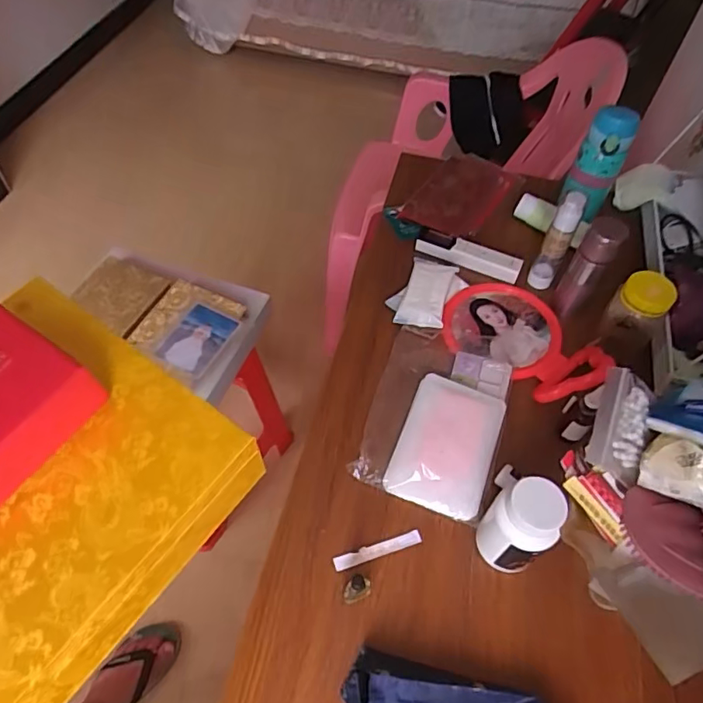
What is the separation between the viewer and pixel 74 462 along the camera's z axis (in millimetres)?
362

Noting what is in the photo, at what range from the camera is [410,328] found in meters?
0.687

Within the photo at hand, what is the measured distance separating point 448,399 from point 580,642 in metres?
0.263

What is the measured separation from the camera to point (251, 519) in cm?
128.2

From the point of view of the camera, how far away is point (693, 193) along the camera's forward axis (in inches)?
30.78

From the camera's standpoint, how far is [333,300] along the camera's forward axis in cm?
149.8

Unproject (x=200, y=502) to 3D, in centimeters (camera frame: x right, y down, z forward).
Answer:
(-9.8, 9.8, 35.3)

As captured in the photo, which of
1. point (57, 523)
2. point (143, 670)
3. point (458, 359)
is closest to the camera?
point (57, 523)

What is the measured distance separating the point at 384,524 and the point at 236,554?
81.5 centimetres

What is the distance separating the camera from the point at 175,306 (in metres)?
0.953

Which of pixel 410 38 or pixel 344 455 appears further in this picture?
pixel 410 38

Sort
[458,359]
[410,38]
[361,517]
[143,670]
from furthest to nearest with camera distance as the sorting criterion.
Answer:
[410,38]
[143,670]
[458,359]
[361,517]

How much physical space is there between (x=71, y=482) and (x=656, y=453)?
394 millimetres

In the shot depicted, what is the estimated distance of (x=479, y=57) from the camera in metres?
2.084

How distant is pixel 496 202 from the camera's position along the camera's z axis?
833mm

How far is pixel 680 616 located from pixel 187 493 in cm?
39.5

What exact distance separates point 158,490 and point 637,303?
1.771 feet

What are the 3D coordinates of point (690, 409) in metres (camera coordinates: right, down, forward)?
(0.240, 0.041, 0.388)

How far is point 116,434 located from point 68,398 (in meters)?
0.044

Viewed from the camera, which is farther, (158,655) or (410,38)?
(410,38)

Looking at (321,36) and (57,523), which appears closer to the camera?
(57,523)

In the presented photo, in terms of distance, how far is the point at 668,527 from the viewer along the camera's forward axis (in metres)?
0.366

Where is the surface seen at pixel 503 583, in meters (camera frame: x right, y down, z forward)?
(0.148, 0.226, 0.530)
